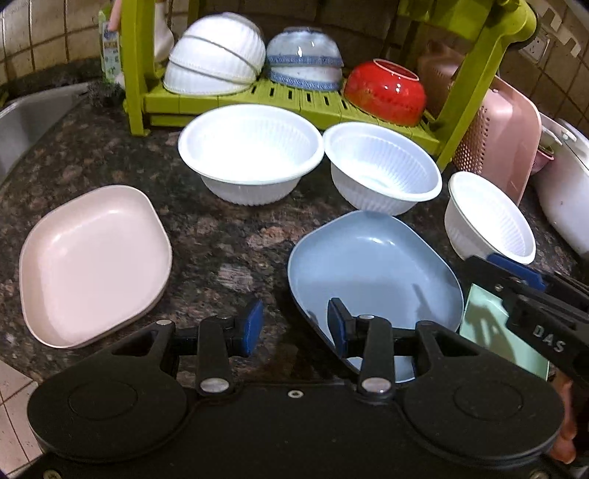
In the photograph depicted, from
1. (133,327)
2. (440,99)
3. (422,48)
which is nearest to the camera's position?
(133,327)

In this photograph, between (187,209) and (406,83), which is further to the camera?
(406,83)

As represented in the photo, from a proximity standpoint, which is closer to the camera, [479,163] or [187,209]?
[187,209]

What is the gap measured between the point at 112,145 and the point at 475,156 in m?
0.50

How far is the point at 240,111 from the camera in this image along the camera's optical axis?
0.860ft

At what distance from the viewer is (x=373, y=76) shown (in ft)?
0.99

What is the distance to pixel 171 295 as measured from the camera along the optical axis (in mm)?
187

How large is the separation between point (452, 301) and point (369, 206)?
0.12 metres

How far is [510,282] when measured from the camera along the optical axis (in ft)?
0.44

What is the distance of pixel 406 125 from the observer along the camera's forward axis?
0.33 m

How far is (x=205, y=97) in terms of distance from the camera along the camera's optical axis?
27.7cm

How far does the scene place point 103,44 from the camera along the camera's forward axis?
0.33 m

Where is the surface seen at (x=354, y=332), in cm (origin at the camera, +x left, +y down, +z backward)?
(-2.2, 3.6, -10.2)

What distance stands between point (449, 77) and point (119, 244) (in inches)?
18.79

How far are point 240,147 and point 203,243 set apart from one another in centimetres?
11.2

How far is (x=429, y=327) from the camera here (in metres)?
0.09

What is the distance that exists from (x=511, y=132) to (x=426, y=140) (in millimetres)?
125

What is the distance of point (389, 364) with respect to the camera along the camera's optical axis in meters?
0.07

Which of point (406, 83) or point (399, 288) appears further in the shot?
point (406, 83)

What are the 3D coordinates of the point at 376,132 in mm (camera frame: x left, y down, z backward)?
(-93, -126, -297)

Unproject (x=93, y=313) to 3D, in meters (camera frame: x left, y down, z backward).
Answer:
(0.152, 0.055, -0.158)

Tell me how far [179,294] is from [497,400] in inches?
7.83

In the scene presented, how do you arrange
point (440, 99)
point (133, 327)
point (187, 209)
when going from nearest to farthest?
point (133, 327)
point (187, 209)
point (440, 99)
